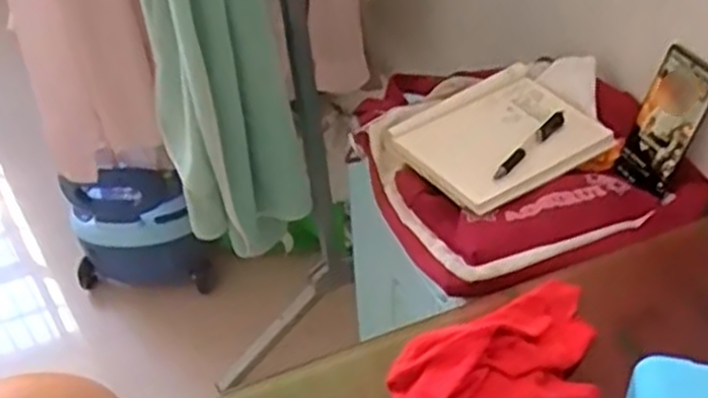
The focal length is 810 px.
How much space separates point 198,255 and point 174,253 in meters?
0.044

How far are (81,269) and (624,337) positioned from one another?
1.222 metres

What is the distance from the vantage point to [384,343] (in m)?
0.662

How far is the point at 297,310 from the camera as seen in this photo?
4.634 feet

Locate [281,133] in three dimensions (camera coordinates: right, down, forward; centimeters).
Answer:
(-9.8, -8.8, 110.0)

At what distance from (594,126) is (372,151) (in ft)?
0.789

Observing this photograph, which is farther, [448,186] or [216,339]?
[216,339]

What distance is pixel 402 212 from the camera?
858mm

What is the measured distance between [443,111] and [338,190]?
673mm

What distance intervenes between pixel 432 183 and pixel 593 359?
10.49 inches

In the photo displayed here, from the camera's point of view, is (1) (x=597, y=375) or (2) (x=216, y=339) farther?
(2) (x=216, y=339)

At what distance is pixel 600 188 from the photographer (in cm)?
83.1

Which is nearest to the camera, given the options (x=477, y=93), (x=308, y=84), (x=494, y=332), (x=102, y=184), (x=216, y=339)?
(x=494, y=332)

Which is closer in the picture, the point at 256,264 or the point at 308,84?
the point at 308,84

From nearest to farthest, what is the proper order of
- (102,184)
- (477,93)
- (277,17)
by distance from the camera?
(477,93) → (277,17) → (102,184)

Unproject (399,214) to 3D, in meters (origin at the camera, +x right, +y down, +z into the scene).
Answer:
(0.048, 0.017, 0.858)

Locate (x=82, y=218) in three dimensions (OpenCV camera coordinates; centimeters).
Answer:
(-50.2, 3.7, 149.9)

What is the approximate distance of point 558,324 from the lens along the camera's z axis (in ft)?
2.195

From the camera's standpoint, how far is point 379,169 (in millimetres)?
897

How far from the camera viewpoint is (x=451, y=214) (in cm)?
82.6

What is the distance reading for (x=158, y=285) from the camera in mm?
1628

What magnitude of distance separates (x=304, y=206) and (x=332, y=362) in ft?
1.596

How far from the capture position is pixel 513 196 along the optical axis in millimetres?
805
